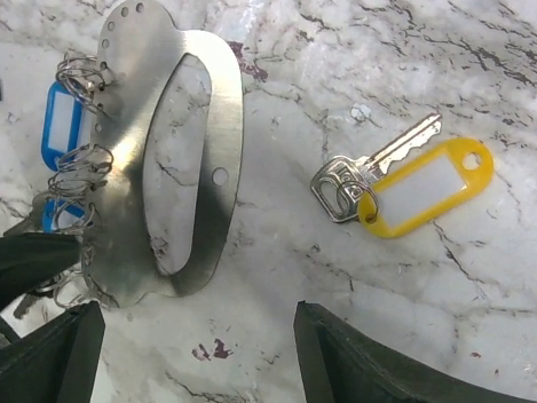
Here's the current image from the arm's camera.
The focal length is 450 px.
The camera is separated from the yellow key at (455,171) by 16.0 cm.
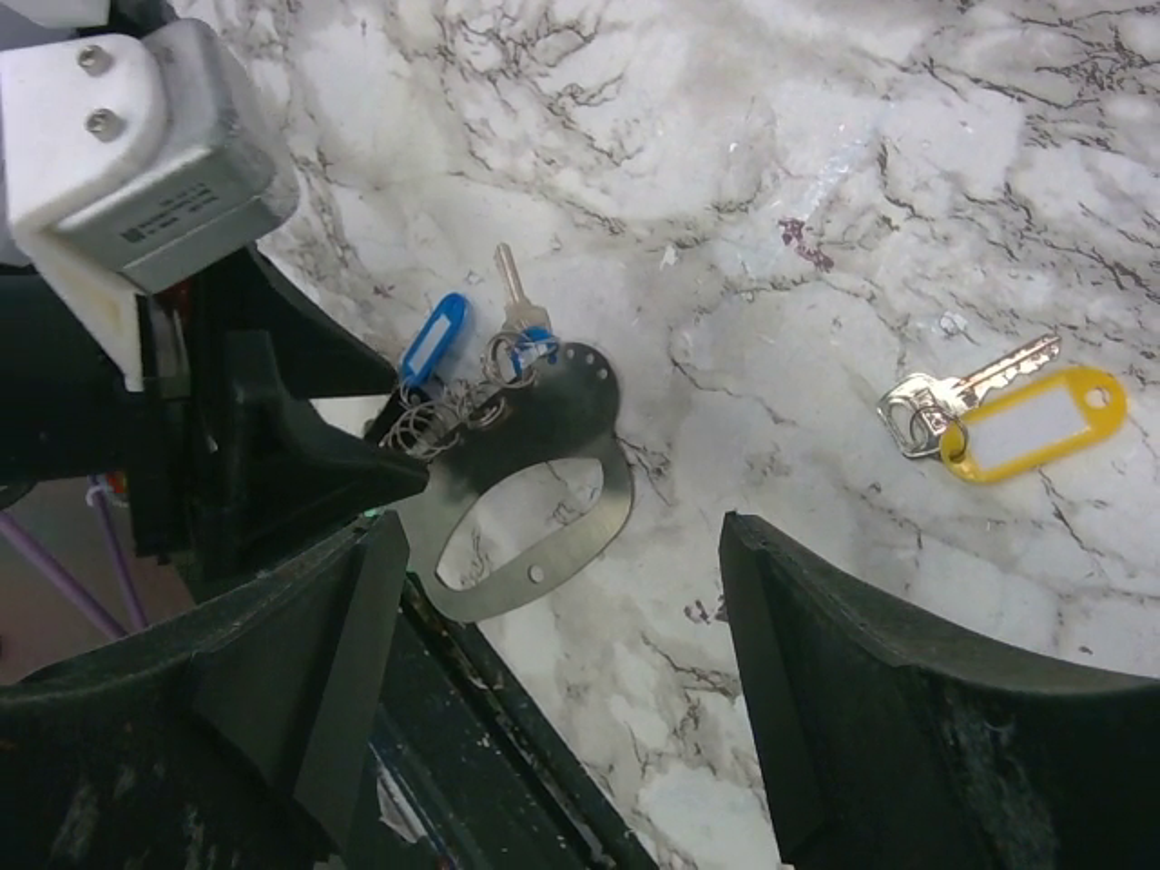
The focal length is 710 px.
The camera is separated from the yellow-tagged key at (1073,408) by 20.0 cm.
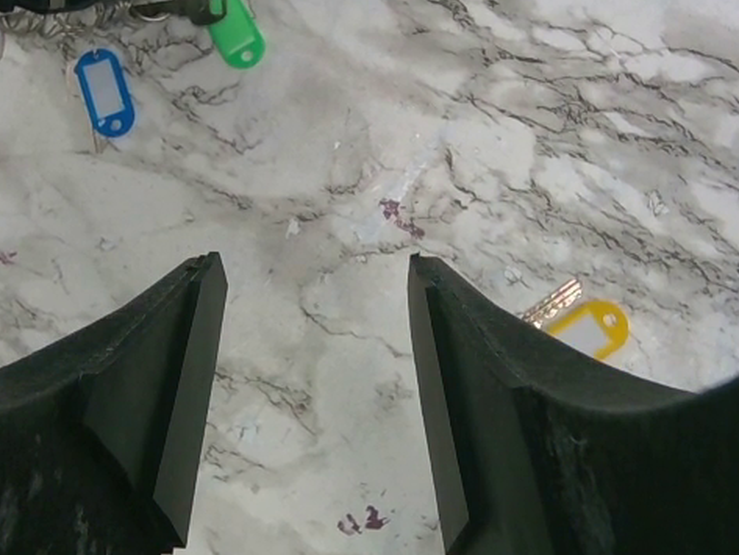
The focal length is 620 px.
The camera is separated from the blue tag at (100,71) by 31.5 cm.
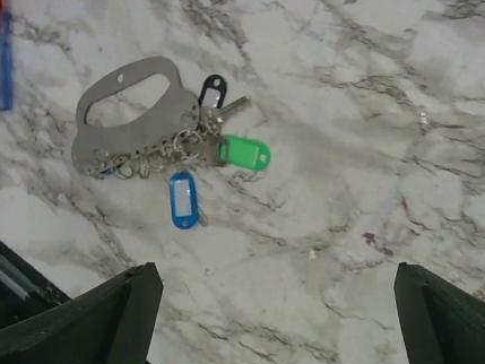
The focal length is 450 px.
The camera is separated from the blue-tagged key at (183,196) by 37.3 cm.
